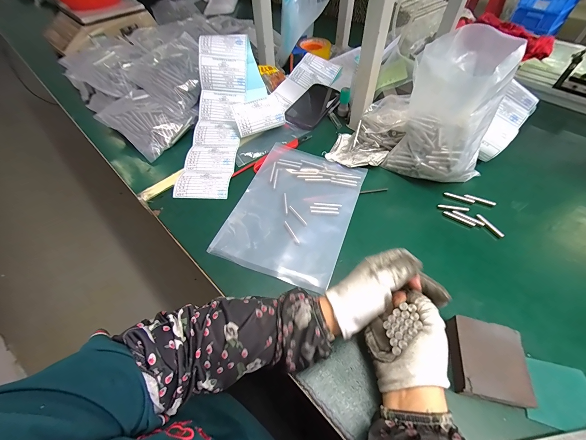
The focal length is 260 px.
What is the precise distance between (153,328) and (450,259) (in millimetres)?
414

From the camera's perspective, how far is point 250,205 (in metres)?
0.46

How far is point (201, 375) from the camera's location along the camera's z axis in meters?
0.28

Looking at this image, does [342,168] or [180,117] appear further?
[180,117]

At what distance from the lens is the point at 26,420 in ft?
0.53

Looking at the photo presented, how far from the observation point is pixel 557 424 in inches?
10.71

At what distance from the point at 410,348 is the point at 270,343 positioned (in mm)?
141

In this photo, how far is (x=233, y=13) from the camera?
50.48 inches

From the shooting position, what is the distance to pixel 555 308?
343 millimetres

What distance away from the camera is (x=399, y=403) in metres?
0.25

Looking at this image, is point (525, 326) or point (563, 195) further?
point (563, 195)

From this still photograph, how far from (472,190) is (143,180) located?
0.64 m

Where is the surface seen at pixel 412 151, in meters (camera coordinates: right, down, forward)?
(0.207, -0.119, 0.452)

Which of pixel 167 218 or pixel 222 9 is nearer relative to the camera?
pixel 167 218

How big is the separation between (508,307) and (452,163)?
22.1 centimetres

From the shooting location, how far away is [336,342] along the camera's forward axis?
329 millimetres

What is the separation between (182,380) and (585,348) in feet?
1.54

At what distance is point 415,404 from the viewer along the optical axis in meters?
0.24

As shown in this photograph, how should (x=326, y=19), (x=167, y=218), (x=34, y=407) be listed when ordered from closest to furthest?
(x=34, y=407) < (x=167, y=218) < (x=326, y=19)

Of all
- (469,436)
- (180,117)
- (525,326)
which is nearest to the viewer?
(469,436)

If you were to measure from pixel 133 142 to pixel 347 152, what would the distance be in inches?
18.00

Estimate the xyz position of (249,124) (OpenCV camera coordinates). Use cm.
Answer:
(-8.9, -19.6, 53.8)

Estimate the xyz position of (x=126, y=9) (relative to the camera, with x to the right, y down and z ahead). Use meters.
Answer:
(-0.616, -0.776, 0.960)
